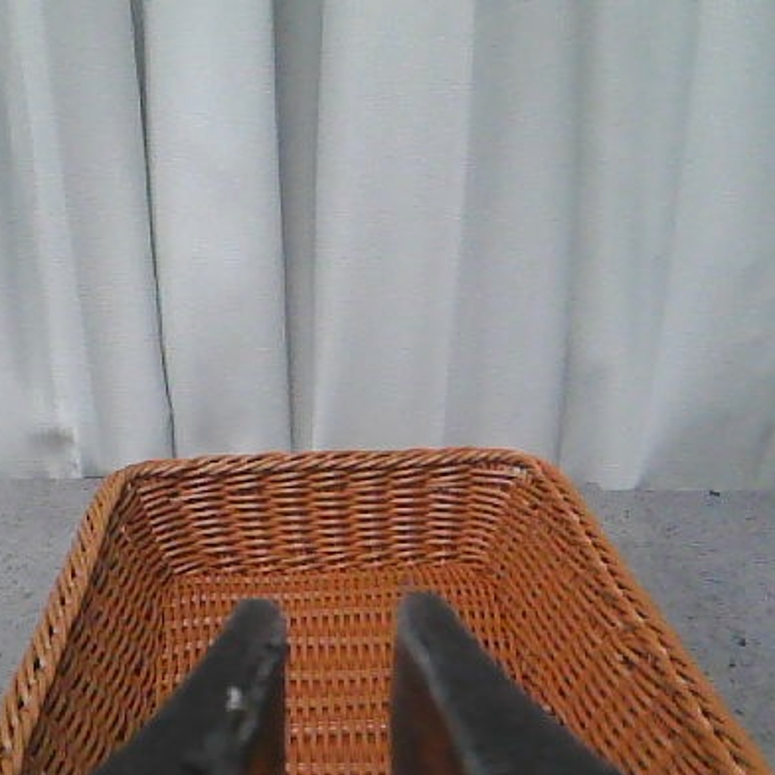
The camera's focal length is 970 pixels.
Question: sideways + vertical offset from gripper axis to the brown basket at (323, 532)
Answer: Left 1 mm and down 164 mm

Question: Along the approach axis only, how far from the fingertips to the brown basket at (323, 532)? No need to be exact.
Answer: Around 380 mm

